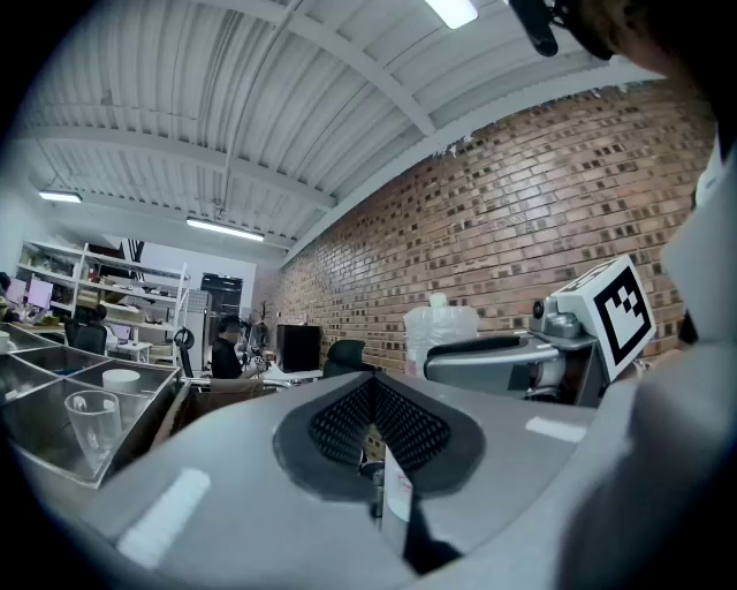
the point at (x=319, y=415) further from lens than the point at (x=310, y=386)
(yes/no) no
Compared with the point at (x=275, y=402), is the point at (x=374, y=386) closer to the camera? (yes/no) no
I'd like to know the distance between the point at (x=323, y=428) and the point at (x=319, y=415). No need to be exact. 8 mm
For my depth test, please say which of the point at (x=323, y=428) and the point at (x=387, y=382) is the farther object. the point at (x=387, y=382)
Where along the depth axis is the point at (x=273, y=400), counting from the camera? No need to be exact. 66 mm
